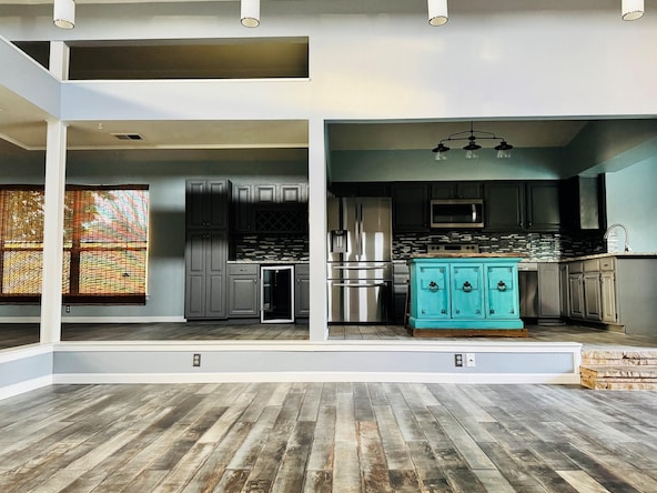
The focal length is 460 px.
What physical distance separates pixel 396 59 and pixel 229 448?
3.60 m

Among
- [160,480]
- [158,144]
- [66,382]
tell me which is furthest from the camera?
[158,144]

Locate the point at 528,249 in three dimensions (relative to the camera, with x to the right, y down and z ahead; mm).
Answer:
(3207, 44, 7375)

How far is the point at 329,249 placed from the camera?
6613 mm

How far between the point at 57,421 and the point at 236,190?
4.85m

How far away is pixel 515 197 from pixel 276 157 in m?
3.83

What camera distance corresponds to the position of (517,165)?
737 centimetres

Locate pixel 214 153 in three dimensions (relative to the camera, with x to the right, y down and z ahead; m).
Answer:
(-1.85, -1.51, 7.52)

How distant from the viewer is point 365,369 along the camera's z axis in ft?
13.6

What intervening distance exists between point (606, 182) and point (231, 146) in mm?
5298

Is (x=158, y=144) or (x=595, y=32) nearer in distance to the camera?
(x=595, y=32)

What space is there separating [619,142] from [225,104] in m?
4.92

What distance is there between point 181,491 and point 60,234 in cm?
331

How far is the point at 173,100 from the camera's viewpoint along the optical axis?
14.4 ft

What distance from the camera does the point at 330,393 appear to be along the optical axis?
3689mm

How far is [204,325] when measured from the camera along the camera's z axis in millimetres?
6635

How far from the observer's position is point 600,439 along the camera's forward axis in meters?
2.56

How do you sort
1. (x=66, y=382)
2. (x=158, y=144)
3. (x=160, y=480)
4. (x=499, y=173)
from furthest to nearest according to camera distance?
(x=499, y=173), (x=158, y=144), (x=66, y=382), (x=160, y=480)

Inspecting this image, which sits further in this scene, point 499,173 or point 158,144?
point 499,173

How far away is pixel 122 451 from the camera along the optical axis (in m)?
2.41

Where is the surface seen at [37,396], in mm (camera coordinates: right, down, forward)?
(-2312, 1193, 3682)

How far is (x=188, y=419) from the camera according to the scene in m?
3.00

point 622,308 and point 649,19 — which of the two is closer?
point 649,19
